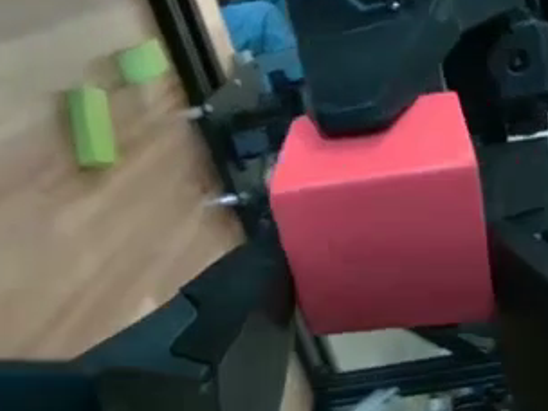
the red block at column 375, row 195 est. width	3.3 centimeters
